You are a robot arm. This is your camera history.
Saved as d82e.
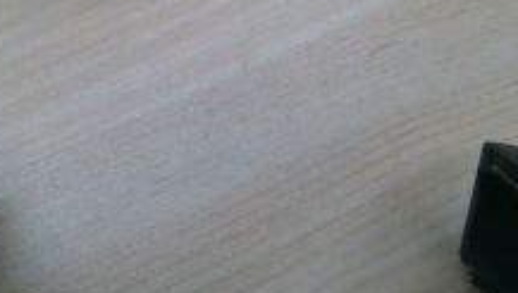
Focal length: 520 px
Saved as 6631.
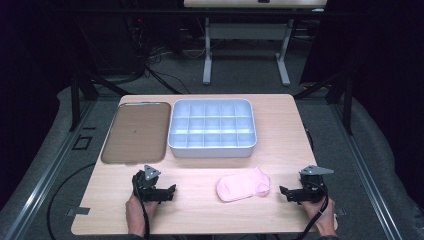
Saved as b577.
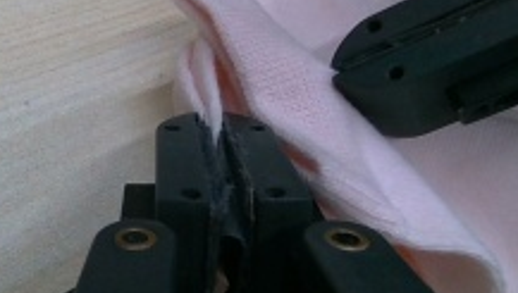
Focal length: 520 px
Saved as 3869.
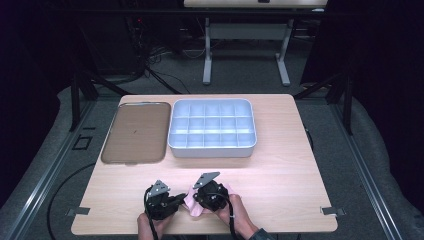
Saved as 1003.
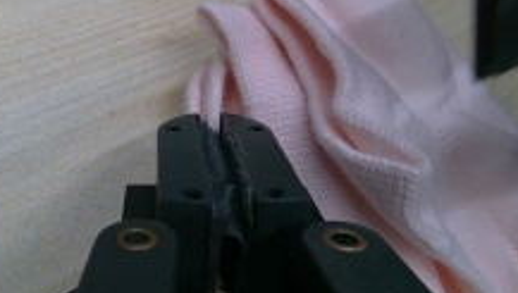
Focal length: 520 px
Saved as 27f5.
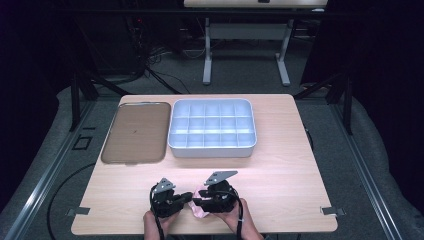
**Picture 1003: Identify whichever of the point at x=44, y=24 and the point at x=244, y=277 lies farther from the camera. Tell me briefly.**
The point at x=44, y=24 is the more distant one.

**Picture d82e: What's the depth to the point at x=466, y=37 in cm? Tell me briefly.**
12.7 cm from the camera.

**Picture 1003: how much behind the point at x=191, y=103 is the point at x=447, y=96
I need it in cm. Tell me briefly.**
About 4.9 cm.

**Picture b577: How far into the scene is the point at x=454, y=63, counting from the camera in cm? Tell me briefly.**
I'd say 9.6 cm.

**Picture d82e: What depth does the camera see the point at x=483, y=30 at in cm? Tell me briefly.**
Its depth is about 12.9 cm.

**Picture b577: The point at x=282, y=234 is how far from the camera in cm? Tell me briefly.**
6.5 cm, roughly.

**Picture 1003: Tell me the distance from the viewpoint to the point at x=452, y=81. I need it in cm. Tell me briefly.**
The camera is 16.8 cm from the point at x=452, y=81.

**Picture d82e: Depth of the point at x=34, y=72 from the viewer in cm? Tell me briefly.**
I'd estimate 10.7 cm.

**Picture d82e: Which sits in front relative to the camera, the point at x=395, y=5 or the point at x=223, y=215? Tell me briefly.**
The point at x=223, y=215, I think.

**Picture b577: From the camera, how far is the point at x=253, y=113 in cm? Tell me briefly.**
9.6 cm or so.

